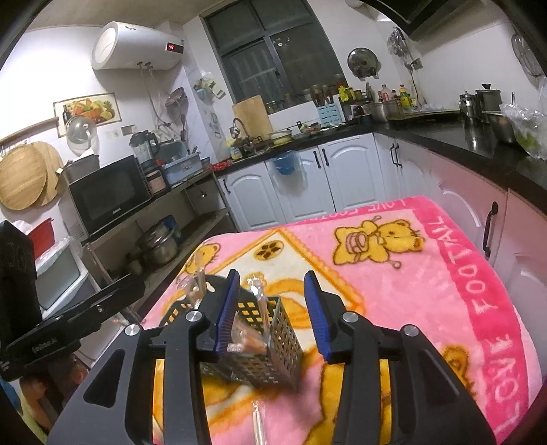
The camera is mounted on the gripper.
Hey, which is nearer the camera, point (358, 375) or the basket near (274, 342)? point (358, 375)
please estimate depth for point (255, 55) 169.9 centimetres
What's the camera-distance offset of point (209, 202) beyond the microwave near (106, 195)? 103.1 centimetres
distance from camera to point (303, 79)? 167.4 centimetres
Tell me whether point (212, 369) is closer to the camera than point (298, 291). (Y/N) Y
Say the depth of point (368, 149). 127.2 centimetres
